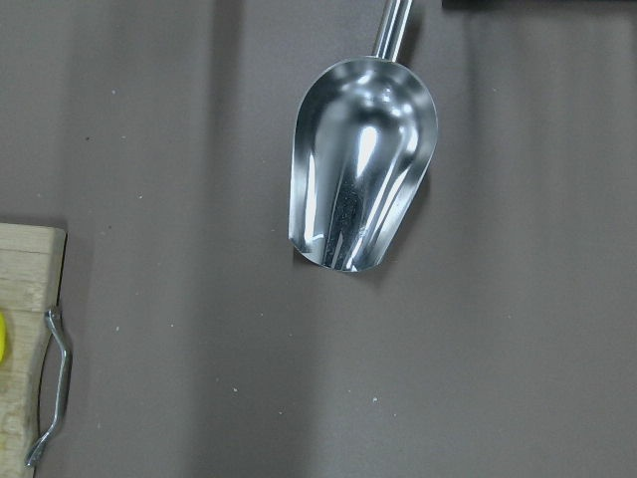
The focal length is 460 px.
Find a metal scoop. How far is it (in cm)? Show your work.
Pixel: (360, 189)
Opposite edges: (297, 120), (434, 146)
Size in pixels = sqrt((434 - 297)^2 + (146 - 120)^2) = 139 px
Physical size ≈ 9.5 cm
Distance = focal length * physical size / size in pixels = 460 * 9.5 / 139 = 31.4 cm
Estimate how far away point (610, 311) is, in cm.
32.4
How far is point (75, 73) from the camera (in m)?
0.38
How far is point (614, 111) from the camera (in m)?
0.34
